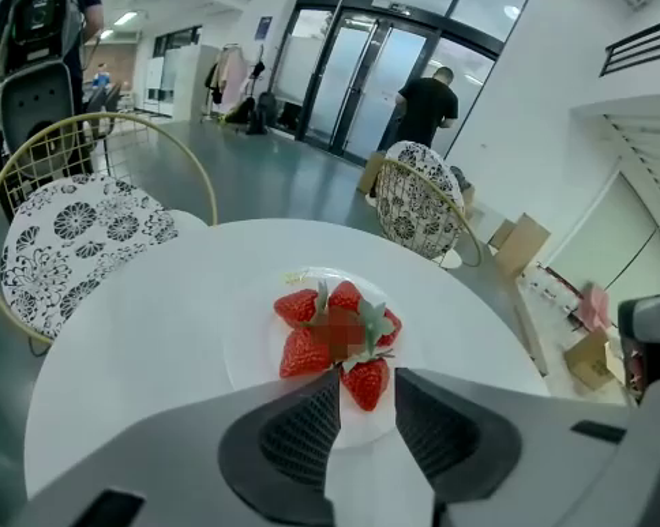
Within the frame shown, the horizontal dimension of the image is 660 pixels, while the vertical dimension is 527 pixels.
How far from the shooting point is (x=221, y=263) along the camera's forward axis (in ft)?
0.625

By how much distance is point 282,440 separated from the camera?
6.3cm

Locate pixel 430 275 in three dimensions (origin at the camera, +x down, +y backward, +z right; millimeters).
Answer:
(17, -271, 143)

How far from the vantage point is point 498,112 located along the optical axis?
1.841 meters

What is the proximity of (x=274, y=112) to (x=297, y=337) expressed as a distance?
175.17 inches

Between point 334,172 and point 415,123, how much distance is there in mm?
1485

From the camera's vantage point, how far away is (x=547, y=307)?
87.55 inches

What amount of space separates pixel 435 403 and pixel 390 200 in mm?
695

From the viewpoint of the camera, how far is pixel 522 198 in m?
2.156

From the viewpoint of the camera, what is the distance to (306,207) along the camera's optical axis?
201.7 centimetres

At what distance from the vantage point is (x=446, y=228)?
0.525 m

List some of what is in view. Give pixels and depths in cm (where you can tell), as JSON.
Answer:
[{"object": "table", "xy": [135, 334]}, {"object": "plate", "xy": [257, 334], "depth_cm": 14.3}]

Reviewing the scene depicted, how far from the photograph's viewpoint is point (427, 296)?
235mm

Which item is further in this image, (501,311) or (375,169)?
(375,169)

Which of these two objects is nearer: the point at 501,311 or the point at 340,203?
the point at 501,311

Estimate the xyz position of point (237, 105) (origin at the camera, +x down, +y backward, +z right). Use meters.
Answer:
(-2.623, -2.946, -1.627)

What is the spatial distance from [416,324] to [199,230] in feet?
0.833

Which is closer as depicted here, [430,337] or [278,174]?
[430,337]
